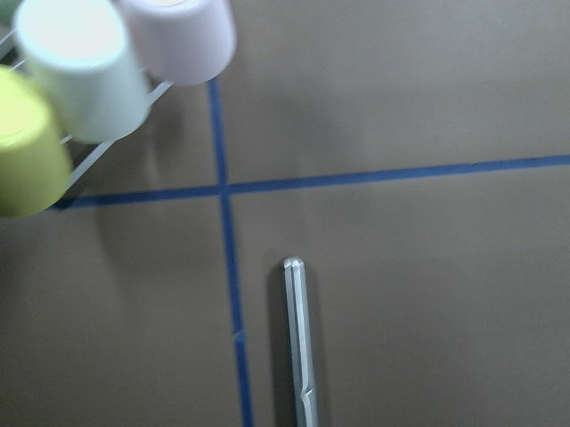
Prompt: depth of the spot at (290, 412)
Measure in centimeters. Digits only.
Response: 37.4

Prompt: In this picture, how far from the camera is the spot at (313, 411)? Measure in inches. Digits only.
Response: 14.5

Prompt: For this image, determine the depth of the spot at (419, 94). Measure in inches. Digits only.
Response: 15.5

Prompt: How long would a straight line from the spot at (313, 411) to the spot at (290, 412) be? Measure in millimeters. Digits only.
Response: 22

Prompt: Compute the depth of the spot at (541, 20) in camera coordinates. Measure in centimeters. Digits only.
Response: 40.2

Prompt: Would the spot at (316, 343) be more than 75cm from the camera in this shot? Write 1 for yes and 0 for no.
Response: 0

